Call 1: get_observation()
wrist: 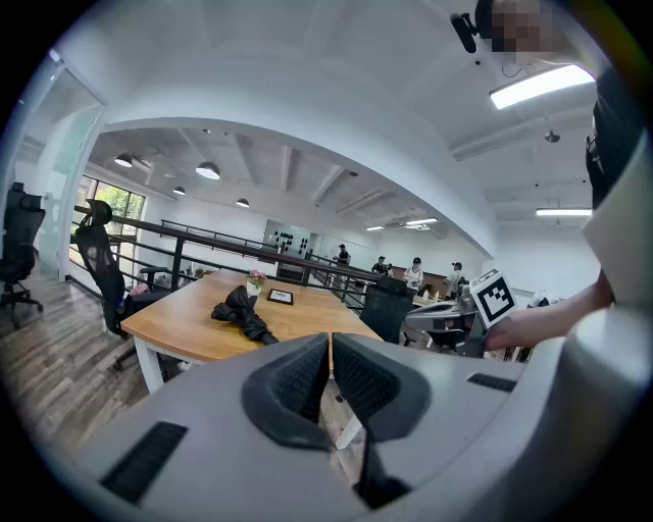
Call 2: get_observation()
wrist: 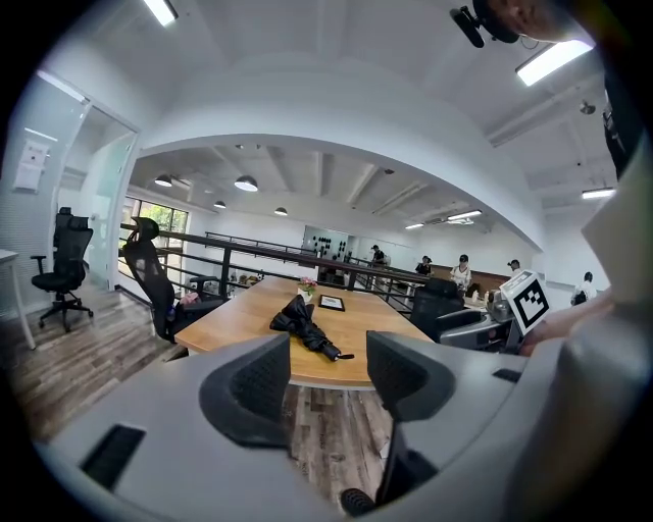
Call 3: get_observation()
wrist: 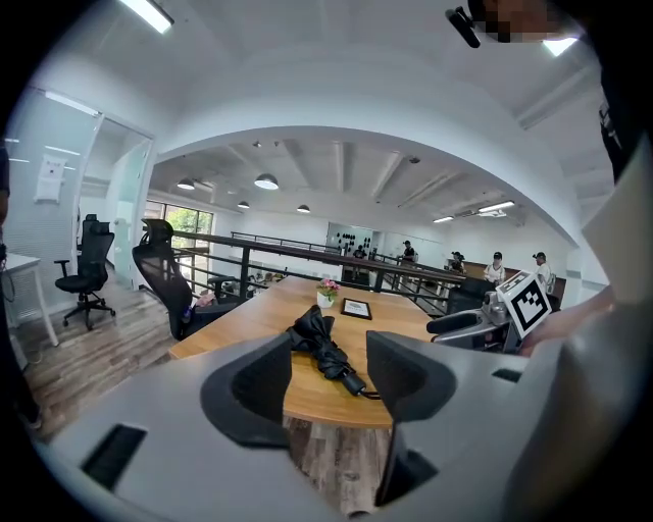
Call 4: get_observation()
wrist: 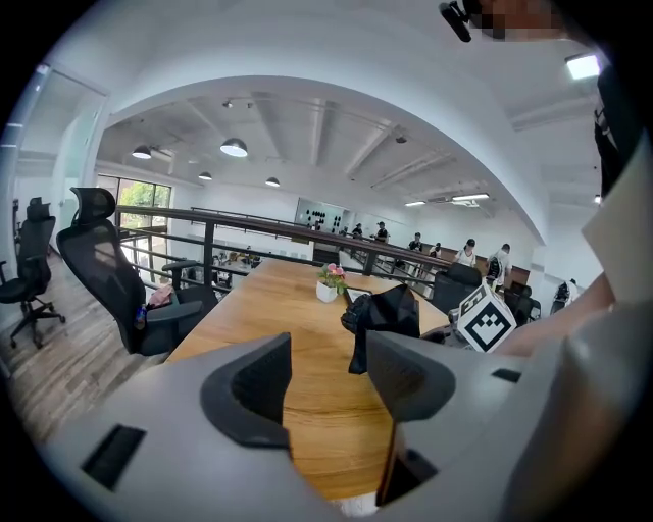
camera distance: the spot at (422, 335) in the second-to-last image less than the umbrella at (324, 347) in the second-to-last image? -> Nope.
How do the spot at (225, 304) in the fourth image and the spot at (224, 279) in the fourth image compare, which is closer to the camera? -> The spot at (225, 304) in the fourth image.
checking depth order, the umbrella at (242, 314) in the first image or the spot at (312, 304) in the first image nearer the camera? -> The umbrella at (242, 314) in the first image.
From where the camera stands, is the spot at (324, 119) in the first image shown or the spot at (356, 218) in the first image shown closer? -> The spot at (324, 119) in the first image shown.
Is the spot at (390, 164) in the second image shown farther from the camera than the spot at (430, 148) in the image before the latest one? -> Yep.
